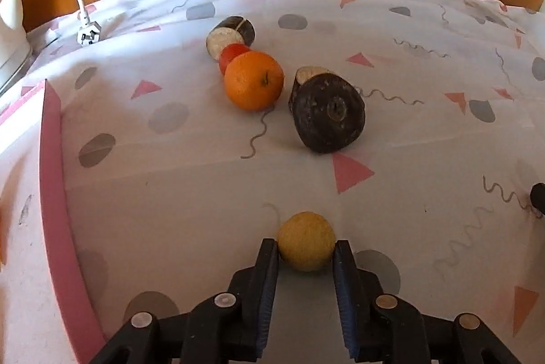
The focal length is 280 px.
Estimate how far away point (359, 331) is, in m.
0.065
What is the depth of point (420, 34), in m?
0.264
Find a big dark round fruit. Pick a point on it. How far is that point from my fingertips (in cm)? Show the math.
Where the fingertips would meet: at (302, 247), depth ≈ 13.1 cm
Big dark round fruit: at (329, 110), depth ≈ 14.6 cm
Forward = object depth - fingertip depth = 14.6 - 13.1 = 1.5 cm
Right of the fingertips ≈ 1.4 cm
Down from the fingertips ≈ -7.0 cm
Total distance = √(forward² + right² + down²) = √(1.5² + 1.4² + (-7.0)²) = 7.3 cm
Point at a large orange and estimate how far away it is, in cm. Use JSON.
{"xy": [254, 76], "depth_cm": 15.7}
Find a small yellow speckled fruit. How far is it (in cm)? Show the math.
Position in the image: (307, 239)
Opposite edges: (286, 220), (327, 262)
Apparent size = √((327 - 286)² + (262 - 220)²) = 59 px
True size ≈ 2.4 cm
Distance = focal length × true size / apparent size = 280 × 2.4 / 59 = 11.4 cm
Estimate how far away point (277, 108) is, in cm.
18.1
